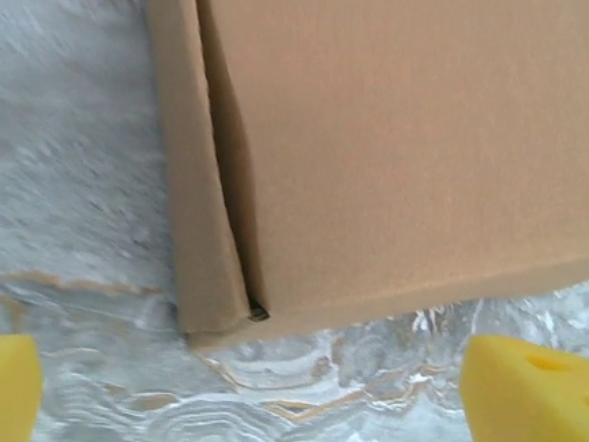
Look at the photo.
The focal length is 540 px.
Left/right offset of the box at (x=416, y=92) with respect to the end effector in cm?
Just about 5.8 cm to the right.

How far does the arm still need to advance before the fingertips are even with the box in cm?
Estimated 11.0 cm.

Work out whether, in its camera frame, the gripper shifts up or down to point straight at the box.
Head up to aim at the box.

